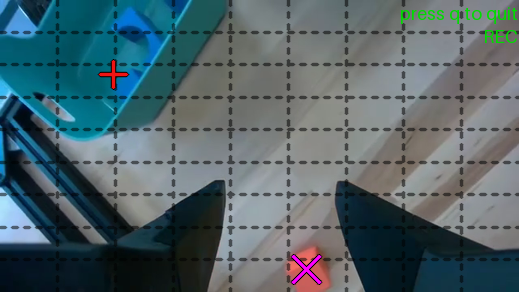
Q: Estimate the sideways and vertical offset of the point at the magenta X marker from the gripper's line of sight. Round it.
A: 3 centimeters right, 13 centimeters down
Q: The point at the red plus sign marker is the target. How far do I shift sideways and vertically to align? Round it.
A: 18 centimeters left, 3 centimeters up
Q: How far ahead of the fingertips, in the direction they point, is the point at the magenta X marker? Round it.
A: 9 centimeters
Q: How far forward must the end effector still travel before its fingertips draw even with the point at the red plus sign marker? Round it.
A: 21 centimeters
